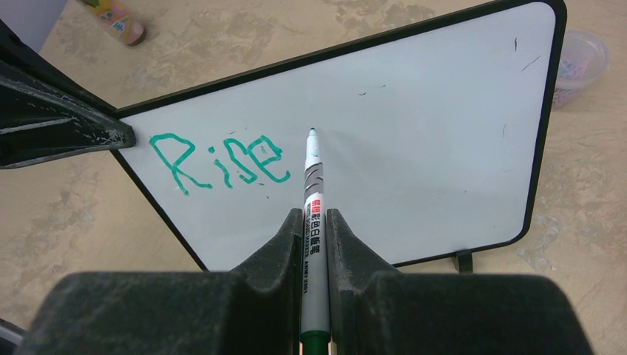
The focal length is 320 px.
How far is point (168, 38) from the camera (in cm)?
47.6
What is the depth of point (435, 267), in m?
0.323
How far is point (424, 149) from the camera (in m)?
0.231
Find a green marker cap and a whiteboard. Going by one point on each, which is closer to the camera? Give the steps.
Green marker cap: at (314, 338), depth ≈ 8.8 cm
Whiteboard: at (421, 105), depth ≈ 21.1 cm
Compare the depths: 8.8 < 21.1
Closer to the camera: green marker cap
